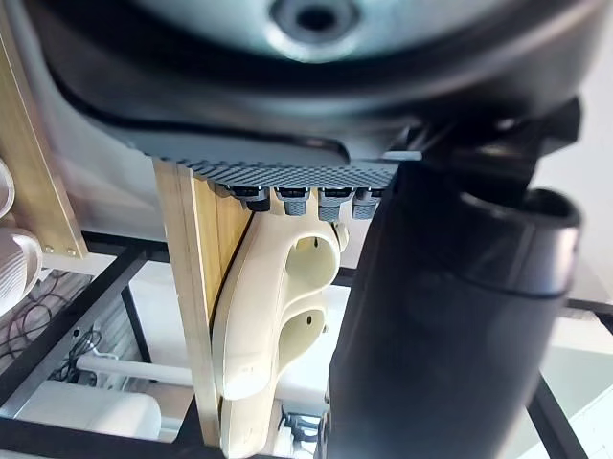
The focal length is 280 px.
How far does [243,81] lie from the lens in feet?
0.158

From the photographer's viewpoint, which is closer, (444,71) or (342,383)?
(444,71)

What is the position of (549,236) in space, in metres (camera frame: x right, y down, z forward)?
(0.037, -0.001, 0.045)

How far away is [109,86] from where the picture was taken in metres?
0.049

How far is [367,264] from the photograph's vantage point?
0.064 m

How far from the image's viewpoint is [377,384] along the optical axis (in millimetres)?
63

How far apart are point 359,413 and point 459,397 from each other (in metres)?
0.023

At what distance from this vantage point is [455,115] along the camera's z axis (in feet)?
0.148

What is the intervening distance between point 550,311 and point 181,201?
0.352ft

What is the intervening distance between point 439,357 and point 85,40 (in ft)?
0.272

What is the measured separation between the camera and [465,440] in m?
0.061

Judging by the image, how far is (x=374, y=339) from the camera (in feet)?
0.203

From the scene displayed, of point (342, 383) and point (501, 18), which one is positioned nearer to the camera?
point (501, 18)

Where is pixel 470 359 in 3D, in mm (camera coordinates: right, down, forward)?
(29, 22, 54)

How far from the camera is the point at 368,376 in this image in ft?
0.212

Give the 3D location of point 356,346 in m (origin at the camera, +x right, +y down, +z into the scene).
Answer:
(0.009, 0.024, 0.066)

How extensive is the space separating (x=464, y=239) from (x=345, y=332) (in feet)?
0.124

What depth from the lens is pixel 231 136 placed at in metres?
0.056

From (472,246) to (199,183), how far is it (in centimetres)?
9.1

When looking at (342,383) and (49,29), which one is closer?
(49,29)

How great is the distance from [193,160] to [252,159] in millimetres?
14
